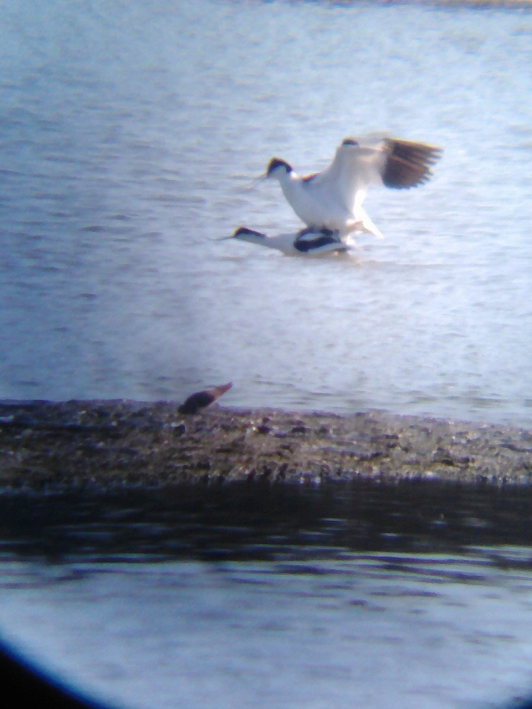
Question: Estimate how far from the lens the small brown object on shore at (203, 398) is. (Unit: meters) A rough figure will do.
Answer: 2.32 m

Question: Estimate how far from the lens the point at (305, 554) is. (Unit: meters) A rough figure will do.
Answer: 2.06 m

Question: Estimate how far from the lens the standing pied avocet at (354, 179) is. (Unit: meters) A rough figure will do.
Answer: 2.58 m

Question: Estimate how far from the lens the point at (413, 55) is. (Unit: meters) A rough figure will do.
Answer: 2.31 m

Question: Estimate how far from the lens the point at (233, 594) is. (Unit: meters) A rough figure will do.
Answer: 1.95 m

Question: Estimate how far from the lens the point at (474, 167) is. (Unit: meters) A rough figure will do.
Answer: 2.36 m

